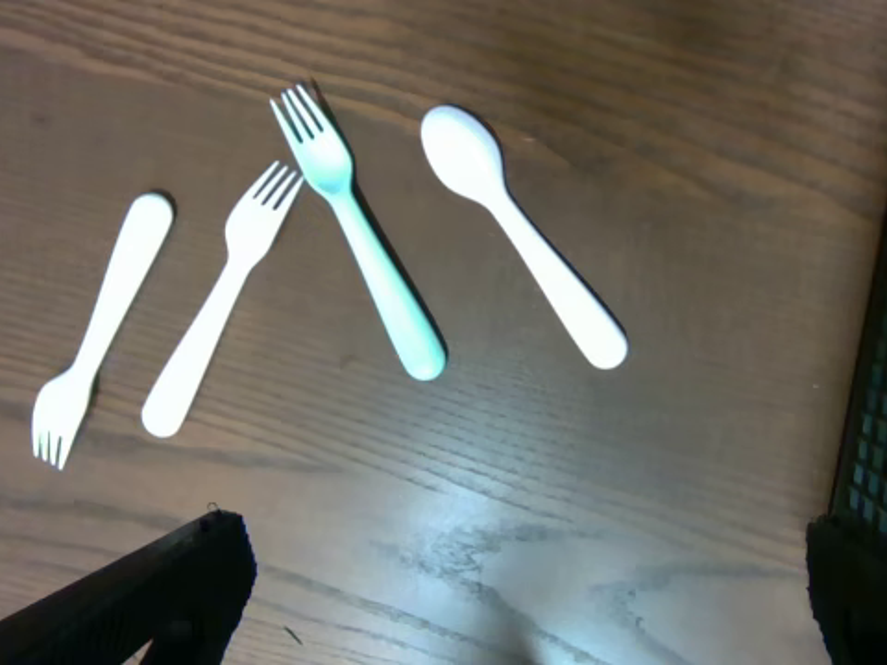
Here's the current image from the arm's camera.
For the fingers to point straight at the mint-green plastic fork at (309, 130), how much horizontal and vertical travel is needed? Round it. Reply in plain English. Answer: The alignment correction needed for the mint-green plastic fork at (309, 130) in the tool frame is 11 cm to the left and 3 cm up.
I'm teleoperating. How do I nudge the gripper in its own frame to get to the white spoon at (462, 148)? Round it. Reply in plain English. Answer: Getting the fingertips onto the white spoon at (462, 148) requires moving 3 cm to the left, 2 cm up and 24 cm forward.
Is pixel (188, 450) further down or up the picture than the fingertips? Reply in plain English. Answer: Pixel (188, 450) is further up in the picture.
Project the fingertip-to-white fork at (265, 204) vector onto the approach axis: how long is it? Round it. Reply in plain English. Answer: Looking down the gripper's axis, the fingertips are behind the white fork at (265, 204) by 24 cm.
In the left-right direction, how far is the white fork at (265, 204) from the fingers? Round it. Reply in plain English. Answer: With respect to the gripper tips, the lateral displacement of the white fork at (265, 204) is 13 cm to the left.
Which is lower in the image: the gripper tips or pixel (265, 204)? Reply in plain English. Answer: In the image, the gripper tips appear lower than pixel (265, 204).
